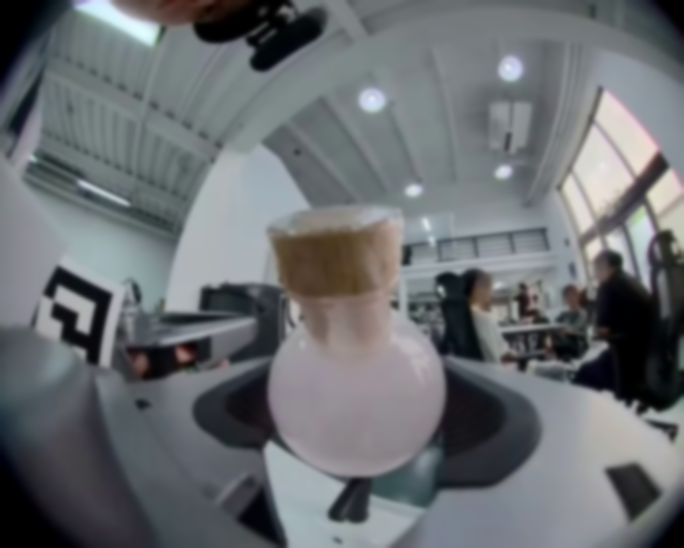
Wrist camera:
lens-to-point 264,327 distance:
3.7 feet
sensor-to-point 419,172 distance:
17.0 feet
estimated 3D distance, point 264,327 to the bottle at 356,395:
4.1 feet
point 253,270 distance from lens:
7.9 feet
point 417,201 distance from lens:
19.2 feet
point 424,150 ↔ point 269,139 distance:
15.5 feet
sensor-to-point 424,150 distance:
14.5 feet
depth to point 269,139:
14.3 feet
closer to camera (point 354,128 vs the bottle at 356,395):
The bottle at 356,395
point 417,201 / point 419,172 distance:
3.5 feet
